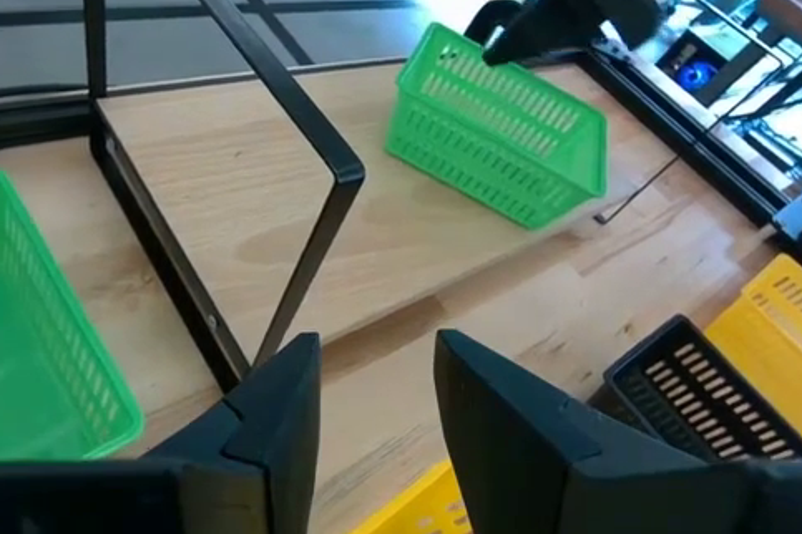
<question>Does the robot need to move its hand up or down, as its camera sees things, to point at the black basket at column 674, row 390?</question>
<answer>Down</answer>
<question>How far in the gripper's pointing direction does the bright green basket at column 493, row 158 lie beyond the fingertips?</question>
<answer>26.6 cm</answer>
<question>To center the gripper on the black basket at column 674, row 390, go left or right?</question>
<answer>Right</answer>
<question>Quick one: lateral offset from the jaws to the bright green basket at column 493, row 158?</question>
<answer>Right 10.1 cm</answer>
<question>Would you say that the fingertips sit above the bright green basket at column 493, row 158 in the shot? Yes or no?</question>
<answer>No</answer>
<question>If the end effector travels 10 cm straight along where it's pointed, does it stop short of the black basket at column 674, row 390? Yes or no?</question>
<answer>Yes</answer>
